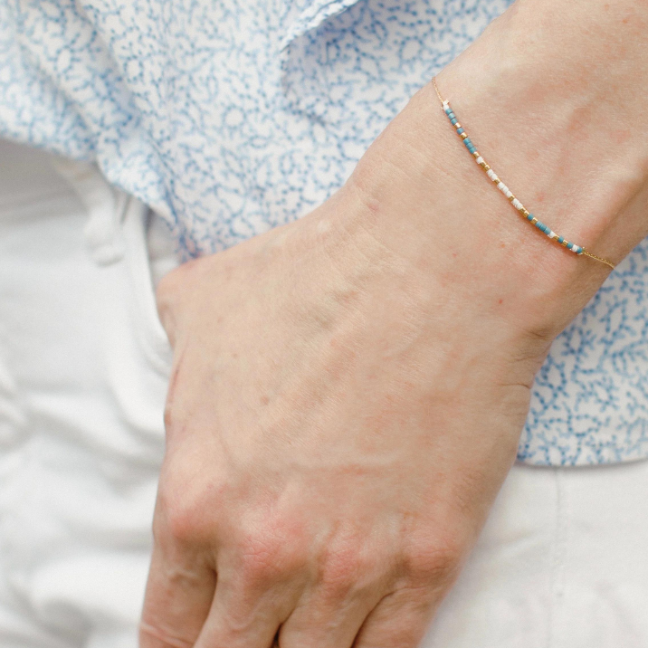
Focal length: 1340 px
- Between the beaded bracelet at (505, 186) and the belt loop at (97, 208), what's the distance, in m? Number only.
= 0.126
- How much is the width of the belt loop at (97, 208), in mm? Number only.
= 13
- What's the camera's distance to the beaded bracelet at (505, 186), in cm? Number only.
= 31.3
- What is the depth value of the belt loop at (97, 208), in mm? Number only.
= 378
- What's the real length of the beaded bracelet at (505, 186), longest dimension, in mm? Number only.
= 60
